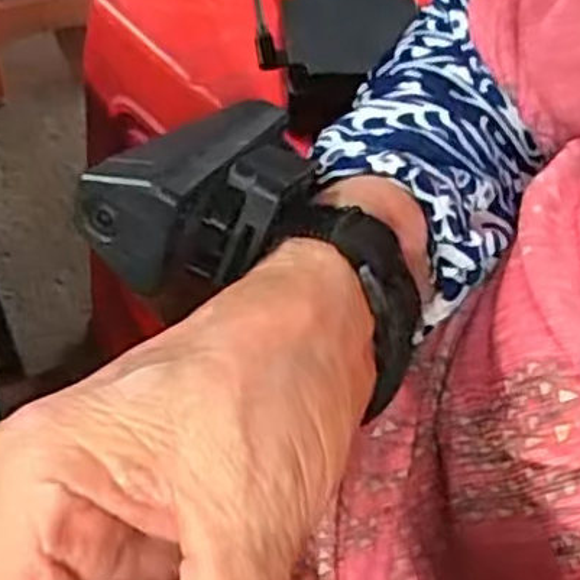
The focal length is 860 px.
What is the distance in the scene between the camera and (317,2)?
0.498 meters

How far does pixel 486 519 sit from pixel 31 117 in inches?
42.39

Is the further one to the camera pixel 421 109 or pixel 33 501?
pixel 421 109

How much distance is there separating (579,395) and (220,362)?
0.091 metres

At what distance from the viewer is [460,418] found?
0.269m

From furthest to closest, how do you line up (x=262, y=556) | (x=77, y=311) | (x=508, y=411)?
(x=77, y=311) → (x=508, y=411) → (x=262, y=556)

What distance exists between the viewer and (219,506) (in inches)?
6.32

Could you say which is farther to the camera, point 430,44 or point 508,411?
point 430,44

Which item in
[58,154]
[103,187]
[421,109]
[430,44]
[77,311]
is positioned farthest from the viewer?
[58,154]

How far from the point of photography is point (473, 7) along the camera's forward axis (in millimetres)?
319

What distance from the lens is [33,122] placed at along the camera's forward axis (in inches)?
46.69

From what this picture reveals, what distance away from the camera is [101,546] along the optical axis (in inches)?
6.61

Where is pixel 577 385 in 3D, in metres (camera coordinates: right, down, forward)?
(0.069, 0.023, 0.213)

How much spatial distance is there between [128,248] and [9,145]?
102.6 centimetres

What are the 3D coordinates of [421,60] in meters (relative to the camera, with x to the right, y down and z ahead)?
(0.048, -0.085, 0.320)

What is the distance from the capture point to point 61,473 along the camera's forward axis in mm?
163

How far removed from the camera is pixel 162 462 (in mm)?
169

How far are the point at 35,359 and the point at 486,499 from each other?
841mm

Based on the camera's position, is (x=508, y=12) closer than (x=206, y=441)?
No

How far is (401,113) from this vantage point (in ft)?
0.964

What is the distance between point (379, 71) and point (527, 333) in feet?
0.450

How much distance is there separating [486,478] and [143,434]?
0.402 ft

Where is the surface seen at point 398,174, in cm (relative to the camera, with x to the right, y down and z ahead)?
(3.2, -3.4, 25.9)
